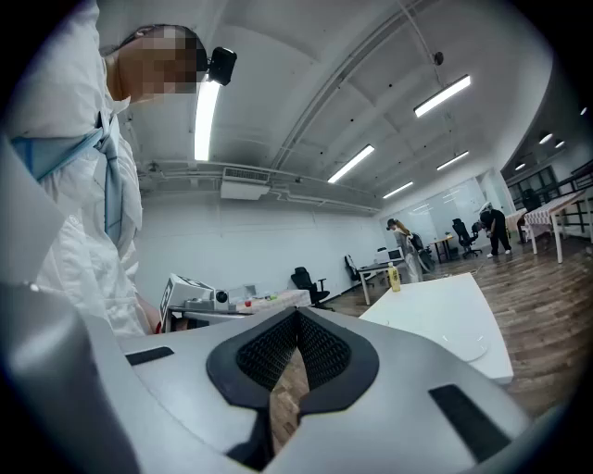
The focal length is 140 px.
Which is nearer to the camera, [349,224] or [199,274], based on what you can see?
[199,274]

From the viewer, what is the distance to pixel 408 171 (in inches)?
157.81

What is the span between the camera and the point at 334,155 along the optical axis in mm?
2981

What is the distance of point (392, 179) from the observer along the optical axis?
4.321m

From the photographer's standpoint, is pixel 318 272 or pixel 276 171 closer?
pixel 276 171

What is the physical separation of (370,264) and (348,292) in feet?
5.207

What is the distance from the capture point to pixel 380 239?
18.324 ft

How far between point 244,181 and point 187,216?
1.231 meters

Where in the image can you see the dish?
[469,346]

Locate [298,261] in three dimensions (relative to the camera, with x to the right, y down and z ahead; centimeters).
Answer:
(0.5, 53.8, 315.6)

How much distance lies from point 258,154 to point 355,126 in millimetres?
2005

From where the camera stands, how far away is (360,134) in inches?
96.81

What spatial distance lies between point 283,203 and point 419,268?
3.202 meters

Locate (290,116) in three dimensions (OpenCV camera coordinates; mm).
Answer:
(-124, -1859, 1728)

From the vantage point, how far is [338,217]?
4405 mm

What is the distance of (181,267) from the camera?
6.269ft

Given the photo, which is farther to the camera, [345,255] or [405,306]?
[345,255]

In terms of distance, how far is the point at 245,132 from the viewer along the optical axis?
183.4 centimetres
